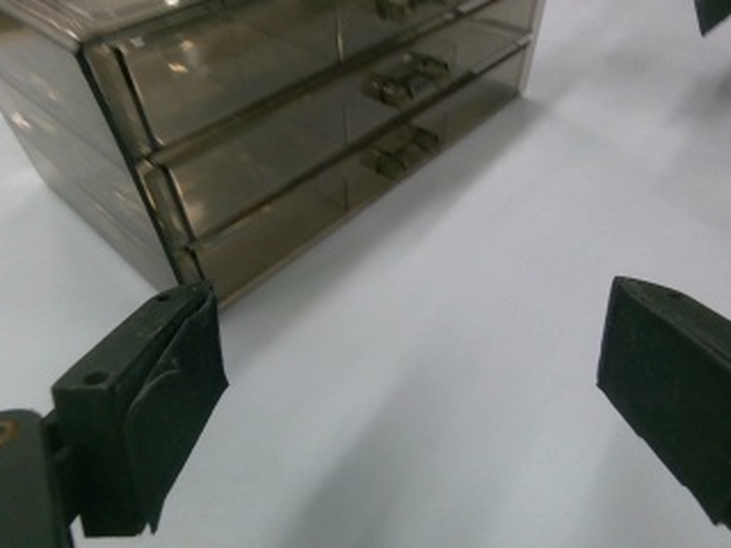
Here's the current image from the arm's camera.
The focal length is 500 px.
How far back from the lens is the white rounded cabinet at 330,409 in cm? Not visible.
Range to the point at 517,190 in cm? 24
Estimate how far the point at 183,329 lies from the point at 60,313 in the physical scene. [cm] 14
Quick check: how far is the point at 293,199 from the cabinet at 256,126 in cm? 4
